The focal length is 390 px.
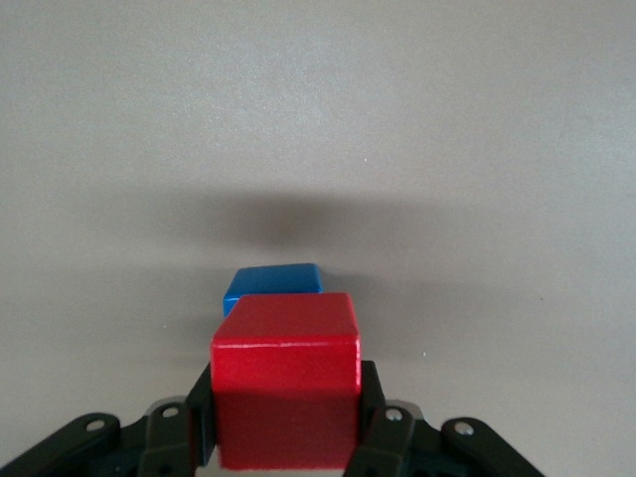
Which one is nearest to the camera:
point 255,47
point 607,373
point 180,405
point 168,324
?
point 180,405

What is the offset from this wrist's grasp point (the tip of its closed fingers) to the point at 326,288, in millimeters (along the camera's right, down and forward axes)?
(14, -30, 74)

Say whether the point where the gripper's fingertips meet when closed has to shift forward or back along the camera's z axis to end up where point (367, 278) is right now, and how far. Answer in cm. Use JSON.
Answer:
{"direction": "forward", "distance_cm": 7.5}

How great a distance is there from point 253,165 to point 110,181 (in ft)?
0.266

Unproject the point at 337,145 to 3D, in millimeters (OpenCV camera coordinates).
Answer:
(10, -54, 220)

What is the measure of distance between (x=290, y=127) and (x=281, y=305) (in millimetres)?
108

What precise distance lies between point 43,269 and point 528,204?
0.294 metres

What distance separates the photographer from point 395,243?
23.5 centimetres

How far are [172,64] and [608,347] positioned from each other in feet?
1.079

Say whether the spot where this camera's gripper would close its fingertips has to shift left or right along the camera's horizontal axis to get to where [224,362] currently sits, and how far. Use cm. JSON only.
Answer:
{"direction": "left", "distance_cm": 2.0}

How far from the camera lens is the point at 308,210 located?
0.227 metres

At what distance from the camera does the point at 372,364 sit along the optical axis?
0.492 feet

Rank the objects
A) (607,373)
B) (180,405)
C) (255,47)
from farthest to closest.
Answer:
(607,373) → (255,47) → (180,405)

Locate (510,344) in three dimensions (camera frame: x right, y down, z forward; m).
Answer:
(0.127, 0.070, 0.255)

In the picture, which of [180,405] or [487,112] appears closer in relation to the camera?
[180,405]

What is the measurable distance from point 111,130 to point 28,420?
0.631 ft

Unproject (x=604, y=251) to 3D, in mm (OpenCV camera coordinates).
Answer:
(183, 8, 246)

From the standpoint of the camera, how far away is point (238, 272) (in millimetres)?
225

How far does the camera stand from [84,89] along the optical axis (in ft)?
0.672

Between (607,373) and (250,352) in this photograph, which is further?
(607,373)

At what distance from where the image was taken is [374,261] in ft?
0.776

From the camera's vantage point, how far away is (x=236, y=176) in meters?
0.220

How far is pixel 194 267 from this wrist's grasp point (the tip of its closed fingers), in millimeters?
102

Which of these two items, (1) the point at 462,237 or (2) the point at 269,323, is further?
(1) the point at 462,237

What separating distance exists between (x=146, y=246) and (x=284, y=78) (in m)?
0.125

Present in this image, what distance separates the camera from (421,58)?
213 mm

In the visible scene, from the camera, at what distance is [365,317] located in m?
0.244
